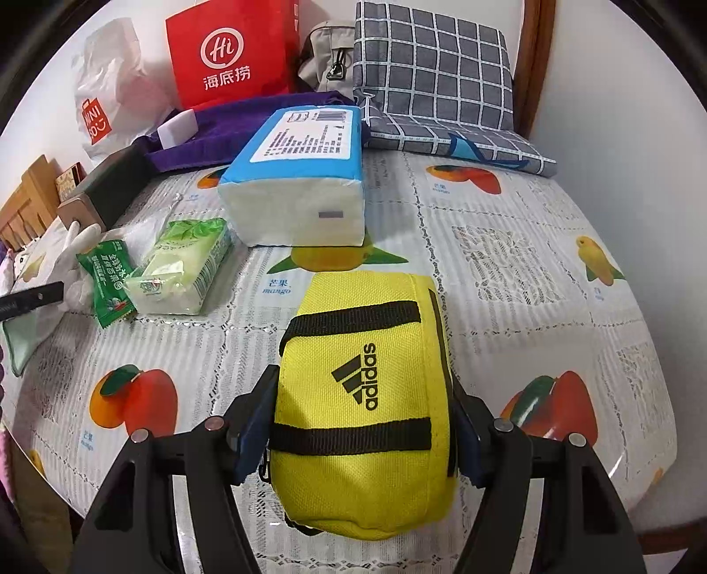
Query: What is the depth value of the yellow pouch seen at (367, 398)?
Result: 3.5 inches.
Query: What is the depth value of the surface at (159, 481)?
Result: 2.0 inches.
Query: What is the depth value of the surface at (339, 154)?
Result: 5.9 inches.
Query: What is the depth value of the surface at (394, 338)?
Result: 4.0 inches.
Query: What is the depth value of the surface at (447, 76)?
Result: 11.8 inches.
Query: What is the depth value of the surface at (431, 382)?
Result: 3.5 inches.
